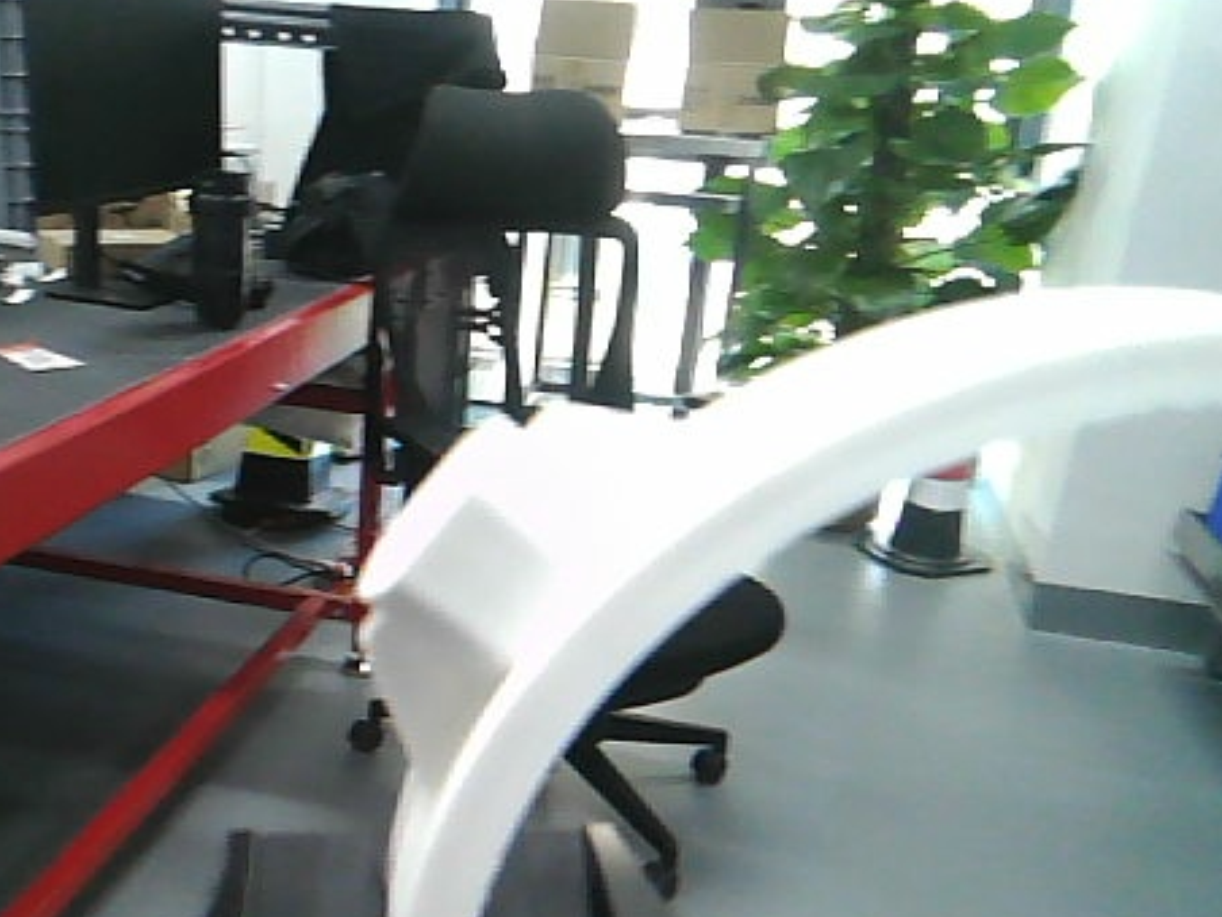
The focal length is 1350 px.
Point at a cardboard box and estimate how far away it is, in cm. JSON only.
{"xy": [585, 41], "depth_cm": 318.1}
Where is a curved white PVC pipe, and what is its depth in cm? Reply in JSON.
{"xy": [571, 534], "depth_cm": 9.1}
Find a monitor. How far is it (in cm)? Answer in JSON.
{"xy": [123, 41], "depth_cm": 188.0}
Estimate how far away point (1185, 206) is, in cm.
248.5
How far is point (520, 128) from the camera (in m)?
2.04
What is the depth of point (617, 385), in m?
2.18
